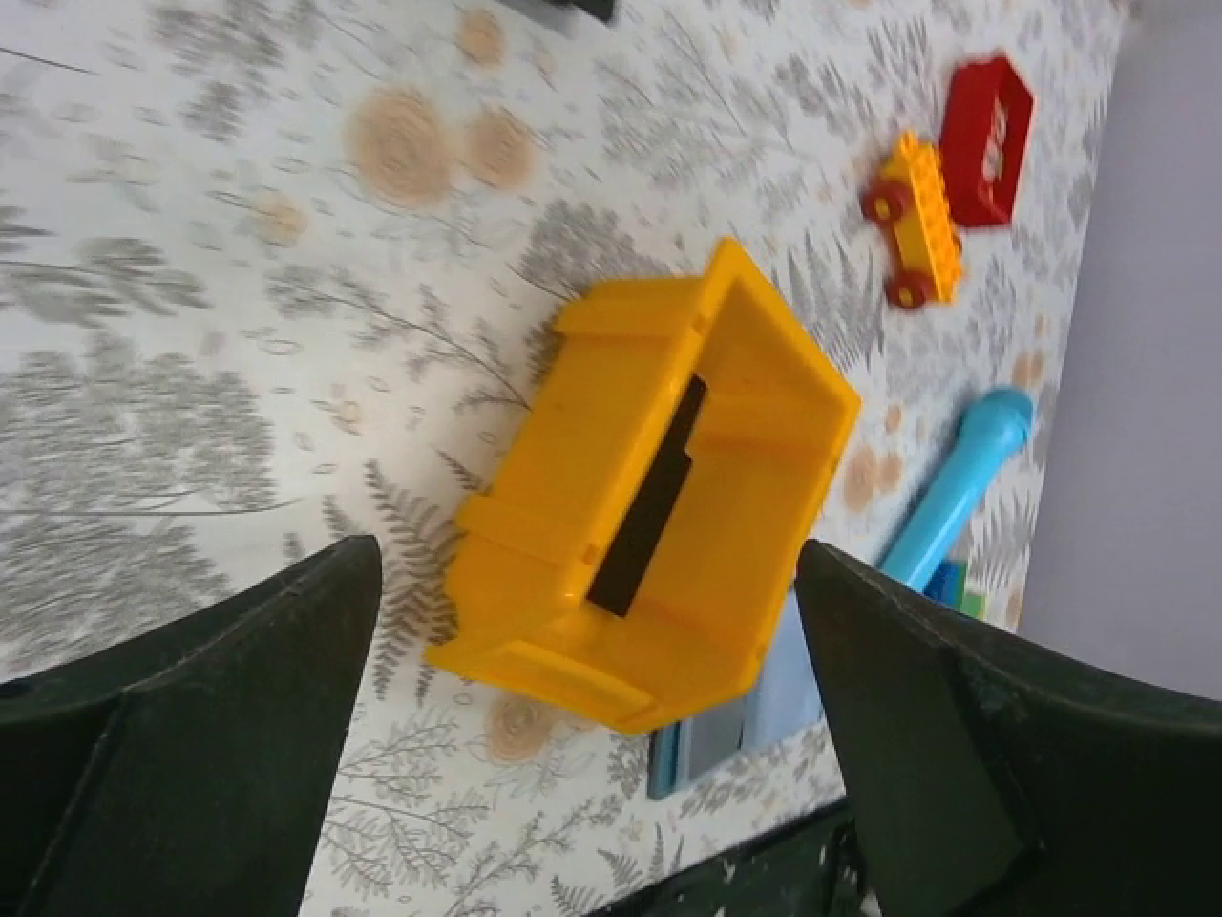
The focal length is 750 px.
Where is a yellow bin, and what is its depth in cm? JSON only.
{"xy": [617, 581], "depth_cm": 35.2}
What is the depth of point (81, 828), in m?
0.063
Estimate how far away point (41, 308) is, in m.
0.199
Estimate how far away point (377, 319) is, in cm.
26.3
